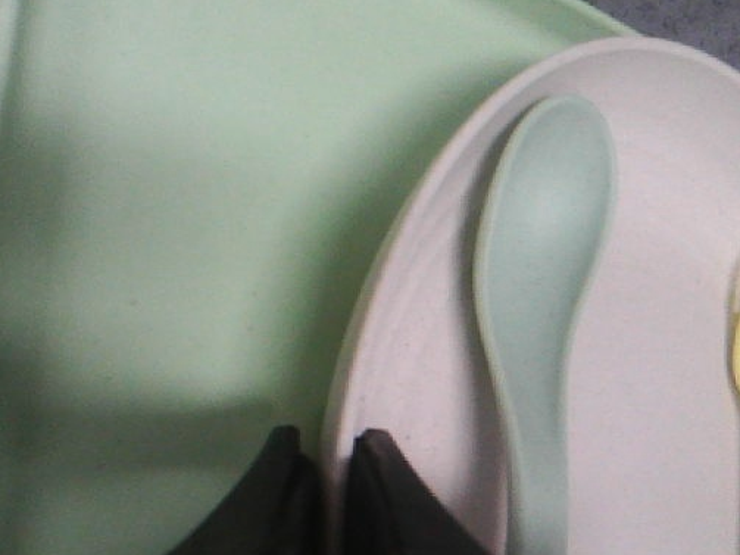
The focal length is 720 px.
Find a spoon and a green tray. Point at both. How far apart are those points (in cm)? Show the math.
Spoon: pixel (549, 200), depth ≈ 16.7 cm
Green tray: pixel (196, 167), depth ≈ 13.4 cm
Gap in the image plane ≈ 7.5 cm
Depth gap = 16.7 − 13.4 = 3.3 cm
Total distance = √(gap in the image plane² + depth gap²) = √(7.5² + 3.3²) = 8.2 cm
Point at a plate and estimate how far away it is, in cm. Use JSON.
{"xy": [712, 159], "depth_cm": 20.9}
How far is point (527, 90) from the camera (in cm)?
15.5
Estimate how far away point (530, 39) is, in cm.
18.8
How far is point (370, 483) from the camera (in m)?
0.102
